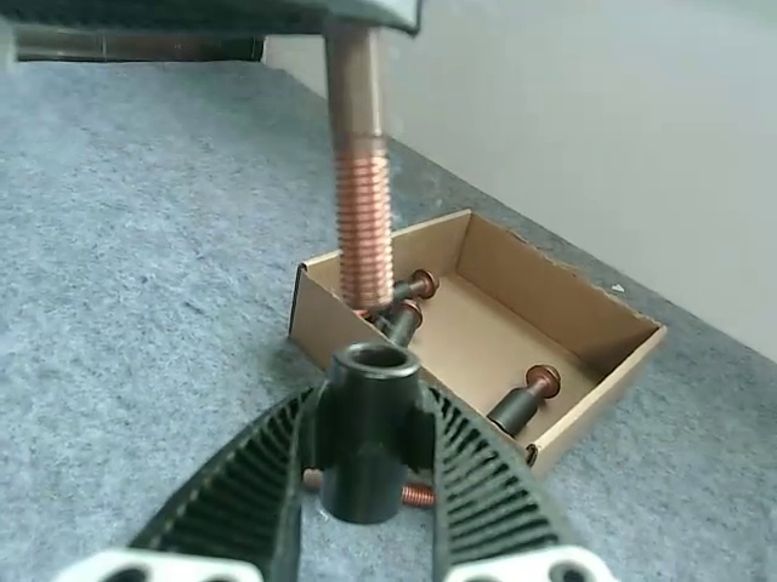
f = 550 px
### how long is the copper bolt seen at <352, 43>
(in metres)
0.047

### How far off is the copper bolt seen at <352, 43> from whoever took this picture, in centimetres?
8.7

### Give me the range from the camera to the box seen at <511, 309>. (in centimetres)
38.3

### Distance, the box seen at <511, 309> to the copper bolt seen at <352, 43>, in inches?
12.3

